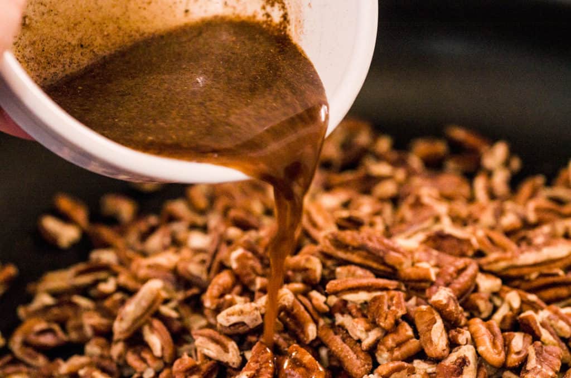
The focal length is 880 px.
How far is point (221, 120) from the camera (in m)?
0.205
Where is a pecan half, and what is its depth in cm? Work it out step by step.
Location: (138, 309)
Edges: (113, 339), (161, 281)
Size in pixels = √((161 - 113)² + (339 - 281)²) = 75 px
Real size ≈ 2.1 cm
Distance = focal length · real size / size in pixels = 880 · 2.1 / 75 = 24.6 cm
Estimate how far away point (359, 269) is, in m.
0.236
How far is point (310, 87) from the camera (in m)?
0.212
